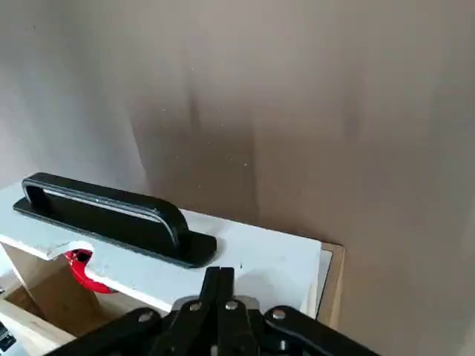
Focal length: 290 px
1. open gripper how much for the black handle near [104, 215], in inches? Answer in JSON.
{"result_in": 1.5}
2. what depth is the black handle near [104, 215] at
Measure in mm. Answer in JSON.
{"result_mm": 221}
